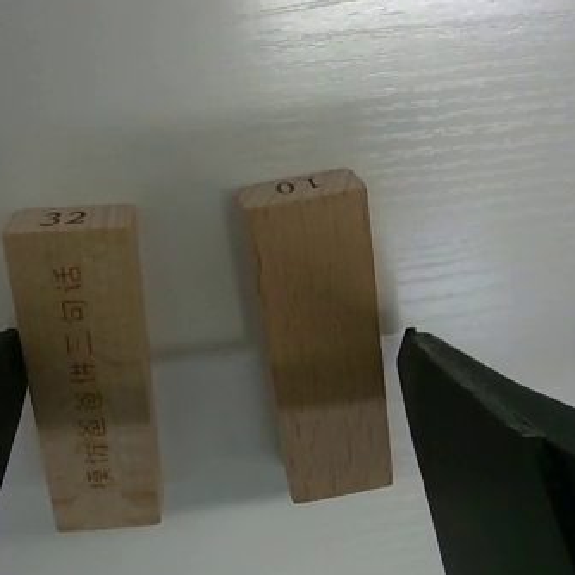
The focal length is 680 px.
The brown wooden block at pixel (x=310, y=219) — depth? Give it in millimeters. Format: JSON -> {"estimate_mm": 131}
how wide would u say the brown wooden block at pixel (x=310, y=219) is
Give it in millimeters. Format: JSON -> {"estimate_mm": 23}
